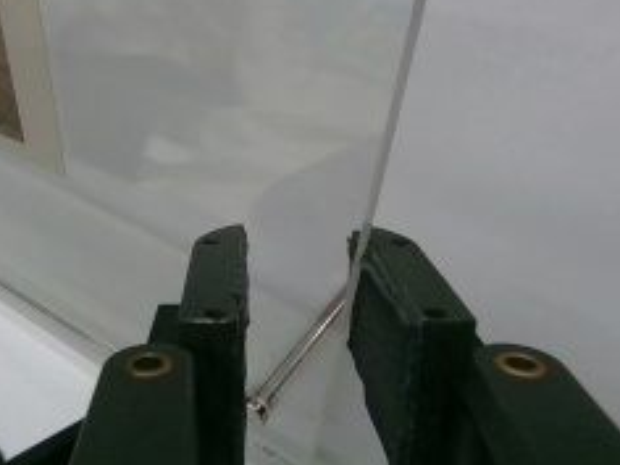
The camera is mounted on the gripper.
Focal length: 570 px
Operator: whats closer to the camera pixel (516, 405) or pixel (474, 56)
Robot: Pixel (516, 405)
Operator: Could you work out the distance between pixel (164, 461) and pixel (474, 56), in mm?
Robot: Roughly 219 mm
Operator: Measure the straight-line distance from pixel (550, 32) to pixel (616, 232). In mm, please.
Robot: Roughly 100 mm
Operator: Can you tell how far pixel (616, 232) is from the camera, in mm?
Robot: Roughly 185 mm
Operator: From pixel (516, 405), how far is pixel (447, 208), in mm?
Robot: Roughly 131 mm
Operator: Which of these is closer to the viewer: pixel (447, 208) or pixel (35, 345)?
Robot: Pixel (35, 345)
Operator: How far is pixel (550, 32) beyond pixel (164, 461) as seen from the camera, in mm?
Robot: Roughly 188 mm
